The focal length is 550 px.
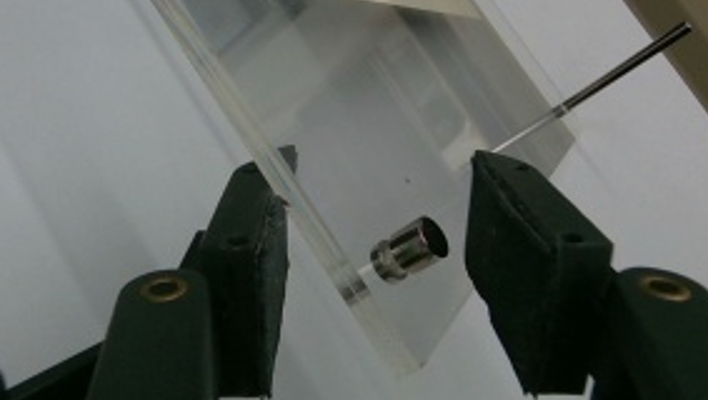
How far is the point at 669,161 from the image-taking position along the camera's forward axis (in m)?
0.348

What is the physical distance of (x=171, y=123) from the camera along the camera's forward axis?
0.166 metres

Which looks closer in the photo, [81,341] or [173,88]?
[81,341]

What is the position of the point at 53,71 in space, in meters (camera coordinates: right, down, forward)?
(-0.086, -0.037, 0.149)

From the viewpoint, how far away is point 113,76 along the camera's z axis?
0.160 meters

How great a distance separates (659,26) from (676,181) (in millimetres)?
1189

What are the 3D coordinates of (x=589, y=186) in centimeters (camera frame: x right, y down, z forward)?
(11.5, -0.7, 27.1)

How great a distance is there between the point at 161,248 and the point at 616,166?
9.79 inches

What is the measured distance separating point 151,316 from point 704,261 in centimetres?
33.2

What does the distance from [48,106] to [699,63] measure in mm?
1497

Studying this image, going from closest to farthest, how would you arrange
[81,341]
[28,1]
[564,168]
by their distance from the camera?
[81,341], [28,1], [564,168]

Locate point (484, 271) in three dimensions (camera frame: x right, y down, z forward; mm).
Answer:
(23, 13, 99)

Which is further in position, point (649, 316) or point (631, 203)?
point (631, 203)

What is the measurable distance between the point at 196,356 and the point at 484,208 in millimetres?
58

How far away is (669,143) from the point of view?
361mm

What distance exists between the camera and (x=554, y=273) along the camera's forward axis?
0.246ft

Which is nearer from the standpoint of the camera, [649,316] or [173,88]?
[649,316]

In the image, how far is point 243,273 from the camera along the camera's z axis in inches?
2.88

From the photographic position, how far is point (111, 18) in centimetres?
16.7

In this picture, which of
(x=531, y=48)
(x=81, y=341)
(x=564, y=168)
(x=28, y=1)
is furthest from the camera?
(x=531, y=48)

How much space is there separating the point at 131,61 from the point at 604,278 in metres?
0.148

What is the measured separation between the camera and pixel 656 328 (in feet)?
0.207

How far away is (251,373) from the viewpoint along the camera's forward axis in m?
0.078
